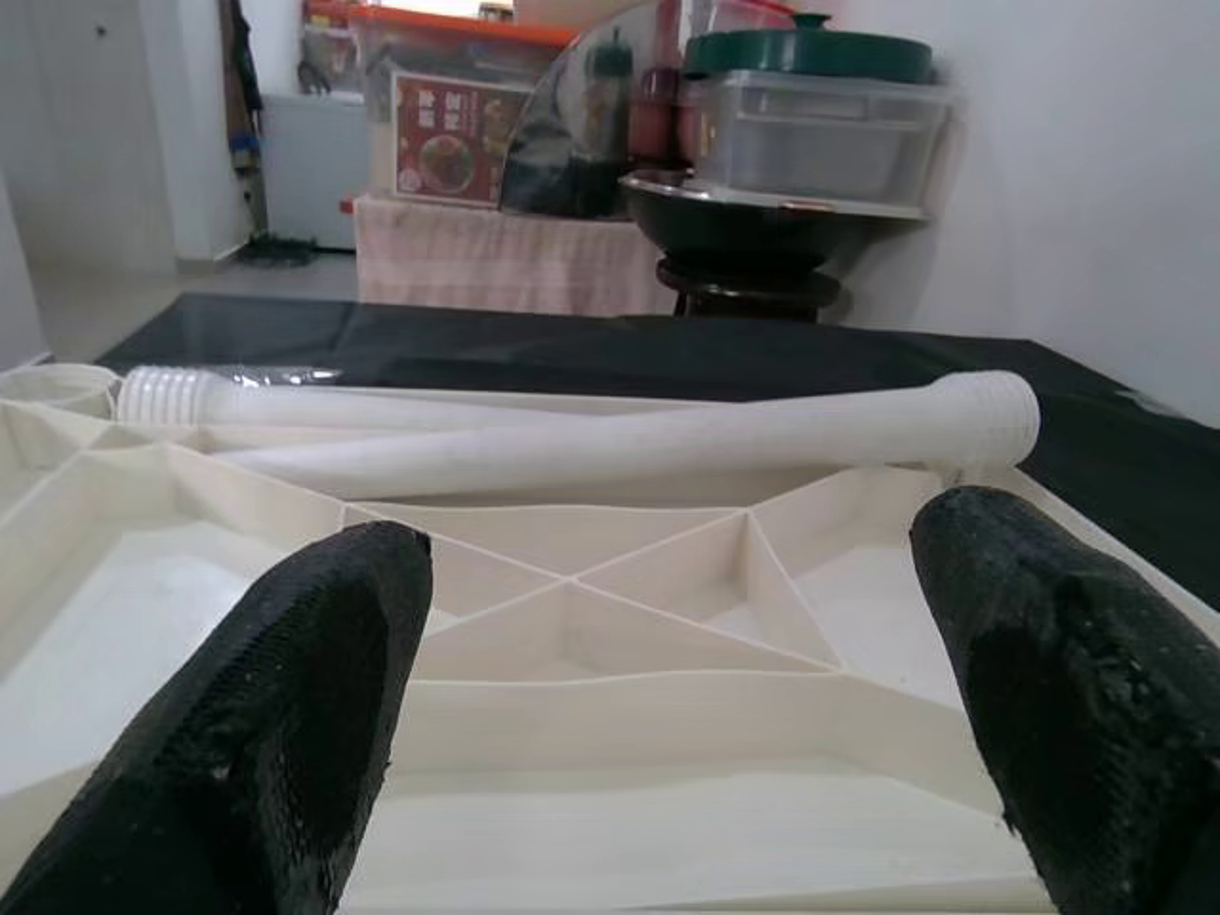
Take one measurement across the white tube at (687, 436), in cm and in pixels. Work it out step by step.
Real size ≈ 36.1 cm
Opposite edges: (239, 463), (1038, 416)
Apparent size = √((1038 - 239)² + (463 - 416)²) = 800 px
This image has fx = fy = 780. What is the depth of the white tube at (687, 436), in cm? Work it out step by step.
Depth = focal length · real size / apparent size = 780 · 36.1 / 800 = 35.2 cm
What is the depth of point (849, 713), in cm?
23.4
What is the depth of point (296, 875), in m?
0.07
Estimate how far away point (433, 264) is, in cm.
124.4
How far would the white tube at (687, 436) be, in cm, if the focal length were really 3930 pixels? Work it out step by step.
Depth = focal length · real size / apparent size = 3930 · 36.1 / 800 = 177.3 cm
